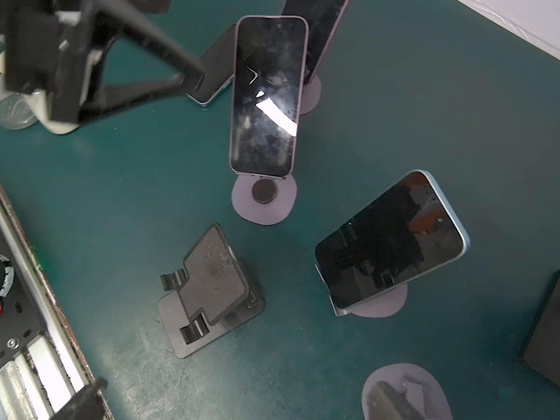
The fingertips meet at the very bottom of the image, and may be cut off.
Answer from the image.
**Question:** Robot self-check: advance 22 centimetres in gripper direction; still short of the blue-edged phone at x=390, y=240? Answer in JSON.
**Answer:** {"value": false}

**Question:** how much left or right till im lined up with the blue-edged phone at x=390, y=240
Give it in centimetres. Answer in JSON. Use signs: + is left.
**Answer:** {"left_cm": -13.5}

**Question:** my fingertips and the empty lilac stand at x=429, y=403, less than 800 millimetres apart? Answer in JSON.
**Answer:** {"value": true}

